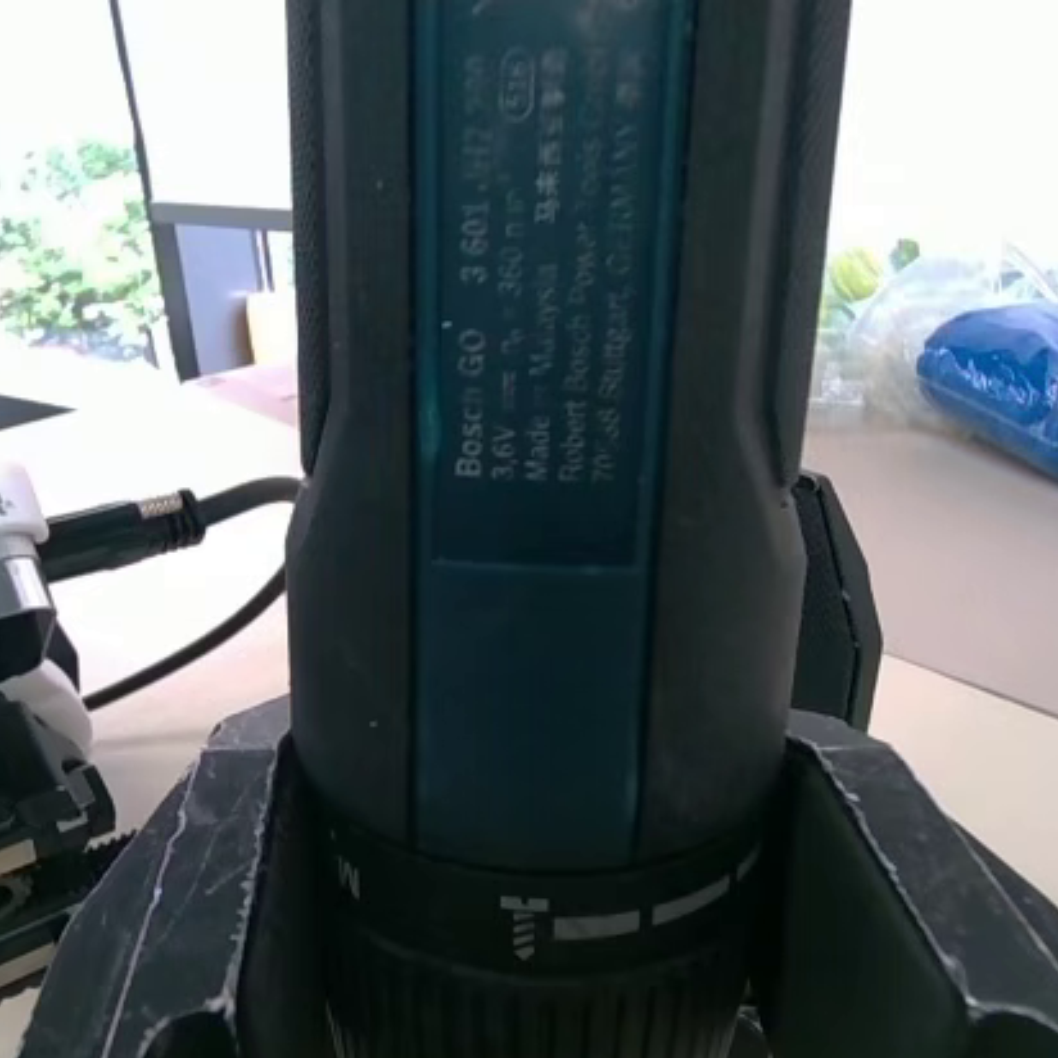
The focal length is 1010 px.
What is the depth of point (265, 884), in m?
0.06
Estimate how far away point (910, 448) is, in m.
0.52
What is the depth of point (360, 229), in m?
0.06
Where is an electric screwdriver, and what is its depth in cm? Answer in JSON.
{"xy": [563, 199], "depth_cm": 5.9}
